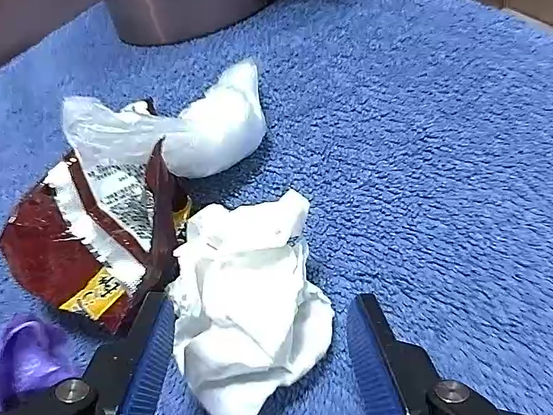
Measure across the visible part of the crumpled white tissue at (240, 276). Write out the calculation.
True span ≈ 6.2 cm
Endpoints: (225, 206), (268, 401)
Span in pixels = √((268 - 225)² + (401 - 206)²) = 200 px
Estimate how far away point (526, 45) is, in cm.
20.9
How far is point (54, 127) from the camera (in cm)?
27.3
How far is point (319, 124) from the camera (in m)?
0.207
